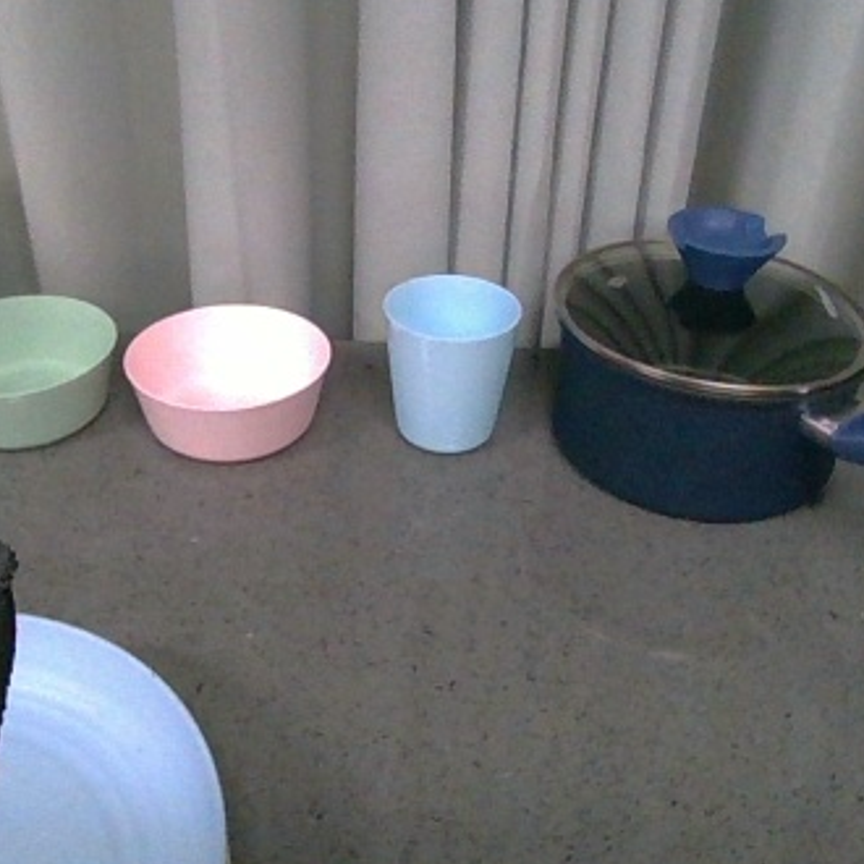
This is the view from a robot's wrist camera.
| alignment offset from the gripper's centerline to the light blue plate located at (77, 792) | 108 mm left / 255 mm down |
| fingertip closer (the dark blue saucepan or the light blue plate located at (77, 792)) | light blue plate |
